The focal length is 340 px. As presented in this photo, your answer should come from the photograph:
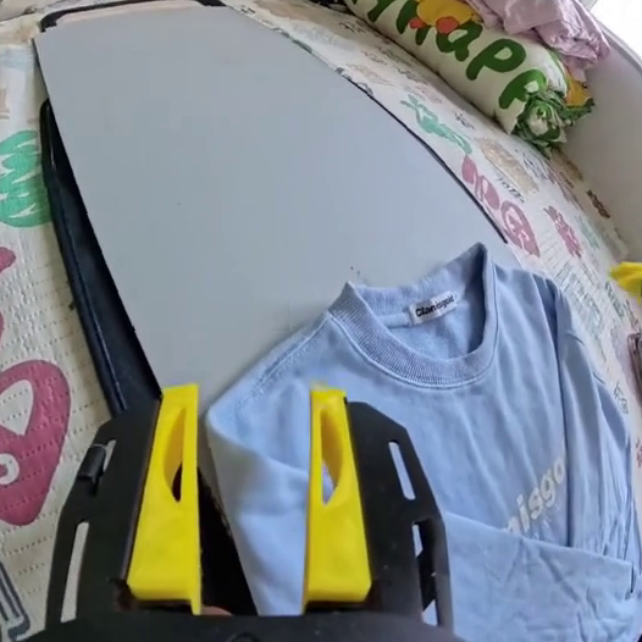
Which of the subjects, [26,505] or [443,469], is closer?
[26,505]

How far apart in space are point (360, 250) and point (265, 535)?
305 mm

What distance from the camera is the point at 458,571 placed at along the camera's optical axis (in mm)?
258

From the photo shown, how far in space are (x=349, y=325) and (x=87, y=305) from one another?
23.5 centimetres

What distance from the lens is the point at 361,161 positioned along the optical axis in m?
0.489

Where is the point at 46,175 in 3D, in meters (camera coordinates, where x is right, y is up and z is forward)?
(-0.316, 0.195, 0.310)

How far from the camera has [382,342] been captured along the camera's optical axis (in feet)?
1.069

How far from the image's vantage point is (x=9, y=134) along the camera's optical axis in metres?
0.316

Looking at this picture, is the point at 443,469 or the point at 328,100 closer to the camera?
the point at 443,469

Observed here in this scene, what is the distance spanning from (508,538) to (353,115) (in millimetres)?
665

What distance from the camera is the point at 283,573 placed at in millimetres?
209

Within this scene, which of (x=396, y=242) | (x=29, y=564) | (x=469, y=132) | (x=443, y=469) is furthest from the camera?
(x=469, y=132)

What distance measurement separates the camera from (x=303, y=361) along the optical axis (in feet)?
0.965

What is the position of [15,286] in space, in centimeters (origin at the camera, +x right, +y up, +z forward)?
(-28.9, 4.8, 24.4)

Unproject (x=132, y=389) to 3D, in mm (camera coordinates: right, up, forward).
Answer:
(-147, -51, 235)

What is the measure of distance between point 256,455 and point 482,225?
1.675 ft

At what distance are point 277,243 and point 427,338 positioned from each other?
18.8cm

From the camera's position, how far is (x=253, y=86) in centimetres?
51.5

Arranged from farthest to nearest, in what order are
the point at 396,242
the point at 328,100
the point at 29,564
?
the point at 328,100 > the point at 396,242 > the point at 29,564

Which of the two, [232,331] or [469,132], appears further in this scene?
[469,132]

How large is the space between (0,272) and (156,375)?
21.2 centimetres

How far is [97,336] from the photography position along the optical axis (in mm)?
244

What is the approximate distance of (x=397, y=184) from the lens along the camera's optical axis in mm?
491
